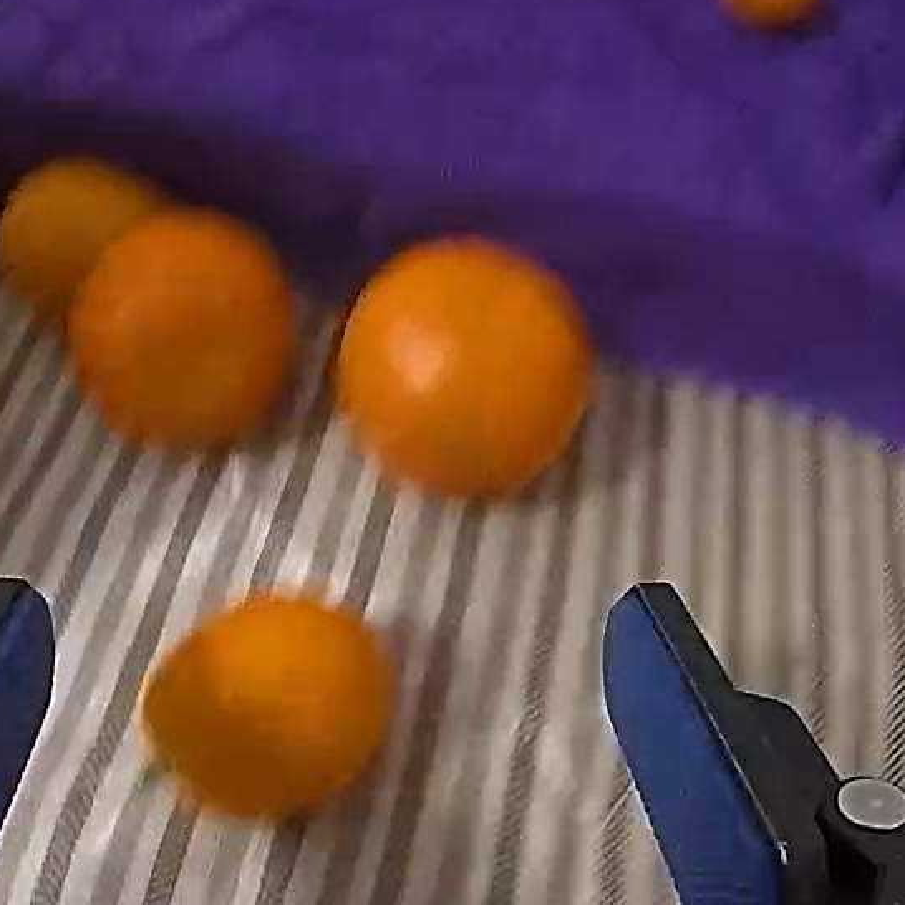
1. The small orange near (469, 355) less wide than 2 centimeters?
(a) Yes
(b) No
b
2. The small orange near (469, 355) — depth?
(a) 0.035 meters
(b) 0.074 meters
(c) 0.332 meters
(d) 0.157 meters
d
